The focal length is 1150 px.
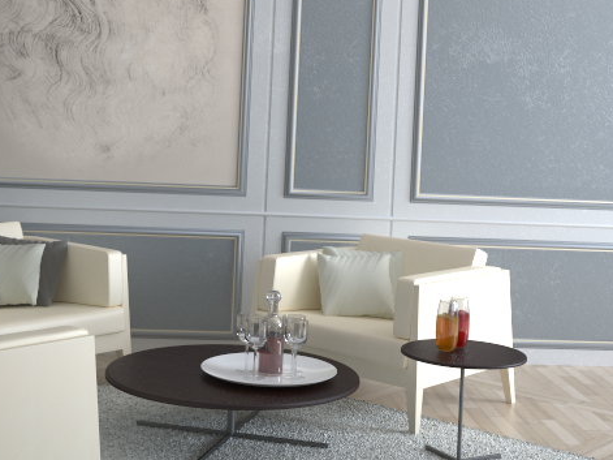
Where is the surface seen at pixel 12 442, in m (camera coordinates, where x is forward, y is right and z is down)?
(2.94, -0.73, 0.52)

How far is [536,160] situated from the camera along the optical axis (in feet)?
17.8

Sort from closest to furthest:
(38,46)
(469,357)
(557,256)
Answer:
(469,357), (38,46), (557,256)

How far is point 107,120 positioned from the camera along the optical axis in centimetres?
520

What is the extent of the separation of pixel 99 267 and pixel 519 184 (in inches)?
79.6

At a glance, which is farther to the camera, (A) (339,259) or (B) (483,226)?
(B) (483,226)

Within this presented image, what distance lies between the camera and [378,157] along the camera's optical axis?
17.5 feet

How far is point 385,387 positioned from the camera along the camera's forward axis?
4.96m

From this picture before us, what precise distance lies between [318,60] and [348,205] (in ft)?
2.24

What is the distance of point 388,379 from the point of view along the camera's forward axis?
432cm

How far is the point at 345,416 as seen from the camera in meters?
4.43

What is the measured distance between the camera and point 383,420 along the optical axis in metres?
4.42

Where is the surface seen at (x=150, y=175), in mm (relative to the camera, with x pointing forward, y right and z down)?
(5247, -711, -249)

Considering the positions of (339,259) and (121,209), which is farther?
(121,209)

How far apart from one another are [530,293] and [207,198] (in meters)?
1.58

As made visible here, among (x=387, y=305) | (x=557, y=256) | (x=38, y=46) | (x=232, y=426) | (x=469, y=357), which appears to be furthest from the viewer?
(x=557, y=256)

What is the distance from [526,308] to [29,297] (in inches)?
91.0

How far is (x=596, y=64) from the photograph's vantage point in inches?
212

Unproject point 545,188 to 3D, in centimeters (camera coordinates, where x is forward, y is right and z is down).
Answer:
(544, 112, -20)

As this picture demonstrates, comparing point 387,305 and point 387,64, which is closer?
point 387,305

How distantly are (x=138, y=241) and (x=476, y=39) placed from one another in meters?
1.82

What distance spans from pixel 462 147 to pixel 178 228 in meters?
1.37

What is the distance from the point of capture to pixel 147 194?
17.2 ft
